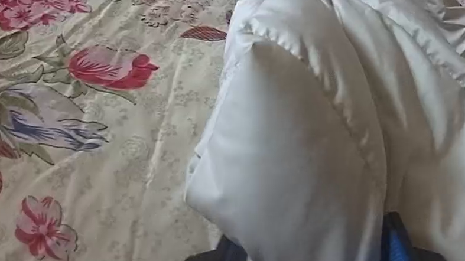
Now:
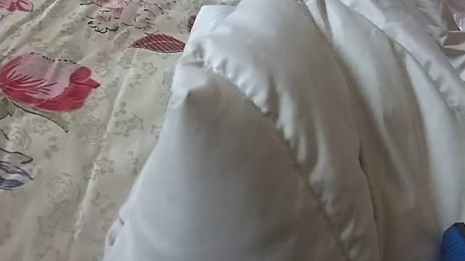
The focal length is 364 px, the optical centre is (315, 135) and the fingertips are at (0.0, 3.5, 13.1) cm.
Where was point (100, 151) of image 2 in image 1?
[164, 118]
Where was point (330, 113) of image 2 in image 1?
[343, 61]
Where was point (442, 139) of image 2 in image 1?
[430, 89]
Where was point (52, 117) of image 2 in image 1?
[121, 93]
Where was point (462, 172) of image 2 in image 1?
[448, 115]
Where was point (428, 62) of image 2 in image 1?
[415, 31]
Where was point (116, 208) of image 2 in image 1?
[182, 158]
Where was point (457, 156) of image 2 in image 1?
[443, 102]
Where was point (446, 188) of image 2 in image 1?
[436, 126]
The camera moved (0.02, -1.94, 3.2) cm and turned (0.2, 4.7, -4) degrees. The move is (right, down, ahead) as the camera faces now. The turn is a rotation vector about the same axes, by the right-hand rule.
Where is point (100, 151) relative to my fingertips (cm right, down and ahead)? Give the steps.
Match in image 1: (164, 118)
Lens distortion: too large to triangulate
Depth by eye ≈ 12.6 cm
Right of the camera ≈ -8.6 cm
Down from the camera ≈ 0.7 cm
From the fingertips = (right, down, depth) − fingertips = (-8.6, 0.7, 12.6) − (0.0, 3.5, 13.1) = (-8.6, -2.8, -0.5) cm
Between the fingers? no
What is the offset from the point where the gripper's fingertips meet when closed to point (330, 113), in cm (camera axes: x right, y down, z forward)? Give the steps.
Match in image 1: (343, 61)
Lens distortion: small
Without the rotation = (343, 61) rotated by (-0.2, -4.7, 4) degrees = (318, 64)
Shift in y = 64 − 113 = -49 px
Pixels from centre = 64 − 135 = -71 px
Depth = (focal length × move down − pixels from centre × move ahead) ÷ shift = (364 × (-1.94) − (-71) × 3.2) ÷ (-49) = (-706.16 − (-227.2)) ÷ (-49) = -478.96 ÷ (-49) = 9.8 cm
Right of the camera = (x − centre x) × depth ÷ focal length = (330 − 315) × 9.8 ÷ 364 = 0.4 cm
Down from the camera = (y − centre y) × depth ÷ focal length = (113 − 135) × 9.8 ÷ 364 = -0.6 cm
From the fingertips = (right, down, depth) − fingertips = (0.4, -0.6, 9.8) − (0.0, 3.5, 13.1) = (0.4, -4.1, -3.3) cm
Between the fingers? no
